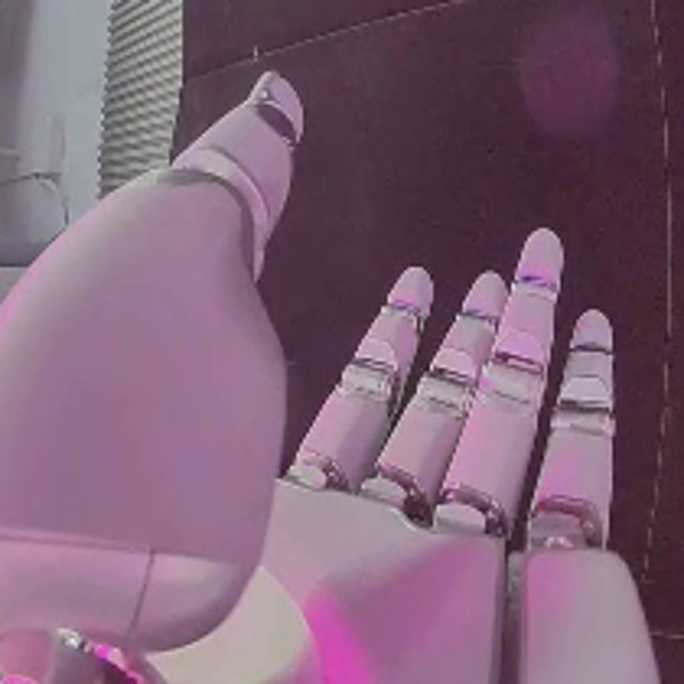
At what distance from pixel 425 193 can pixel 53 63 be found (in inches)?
54.66

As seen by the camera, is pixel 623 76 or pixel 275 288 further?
pixel 275 288

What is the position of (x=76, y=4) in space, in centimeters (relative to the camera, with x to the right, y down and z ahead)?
(-91.0, -91.5, 112.9)

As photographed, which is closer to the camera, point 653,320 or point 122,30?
point 653,320

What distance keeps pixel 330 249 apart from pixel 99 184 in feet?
2.97

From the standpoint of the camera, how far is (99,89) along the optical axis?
114.9 centimetres

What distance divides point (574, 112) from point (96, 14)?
142.1 cm

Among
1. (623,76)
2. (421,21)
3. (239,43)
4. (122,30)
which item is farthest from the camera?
(122,30)

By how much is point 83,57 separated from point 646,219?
1552mm

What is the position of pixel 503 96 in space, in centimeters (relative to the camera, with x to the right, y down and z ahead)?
(23.8, -26.8, 56.3)

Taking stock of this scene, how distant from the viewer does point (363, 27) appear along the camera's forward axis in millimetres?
656

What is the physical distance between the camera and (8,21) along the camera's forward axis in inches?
46.10

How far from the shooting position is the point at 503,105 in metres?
0.56

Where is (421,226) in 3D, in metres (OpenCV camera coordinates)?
(0.124, -0.139, 0.660)

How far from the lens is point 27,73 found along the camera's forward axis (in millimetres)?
1206

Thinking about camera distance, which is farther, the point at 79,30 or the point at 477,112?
the point at 79,30

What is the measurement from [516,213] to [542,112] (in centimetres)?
11.7

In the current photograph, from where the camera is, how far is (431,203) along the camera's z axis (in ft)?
2.12

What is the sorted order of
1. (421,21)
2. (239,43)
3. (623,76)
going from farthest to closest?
(239,43)
(421,21)
(623,76)

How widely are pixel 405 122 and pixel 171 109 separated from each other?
25.41 inches

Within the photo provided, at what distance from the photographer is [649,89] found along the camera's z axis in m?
0.46

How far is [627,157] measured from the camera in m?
0.49

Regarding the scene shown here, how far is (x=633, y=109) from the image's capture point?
472 millimetres
